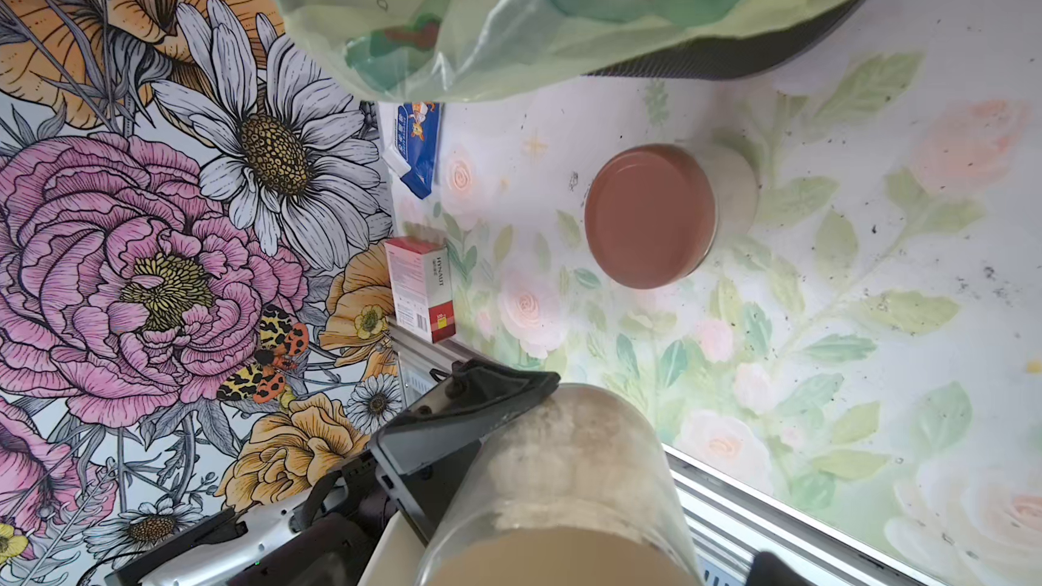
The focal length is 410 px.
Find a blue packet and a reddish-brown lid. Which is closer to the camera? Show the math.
Blue packet: pixel (409, 161), depth ≈ 53.1 cm
Reddish-brown lid: pixel (652, 201), depth ≈ 24.4 cm
Comparison: 24.4 < 53.1
Closer to the camera: reddish-brown lid
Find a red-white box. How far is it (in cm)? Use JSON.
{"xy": [417, 259], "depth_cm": 56.7}
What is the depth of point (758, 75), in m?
0.286
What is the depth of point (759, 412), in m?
0.364
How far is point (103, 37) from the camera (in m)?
0.432
